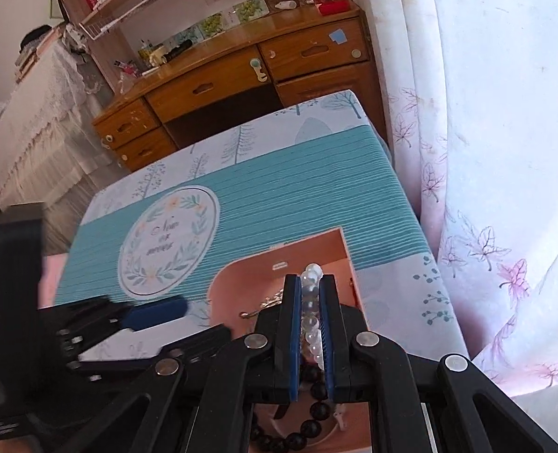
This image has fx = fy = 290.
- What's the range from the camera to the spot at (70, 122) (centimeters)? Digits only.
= 104.4
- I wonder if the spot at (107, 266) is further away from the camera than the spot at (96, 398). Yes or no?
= Yes
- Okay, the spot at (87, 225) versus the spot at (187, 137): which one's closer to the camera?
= spot at (87, 225)
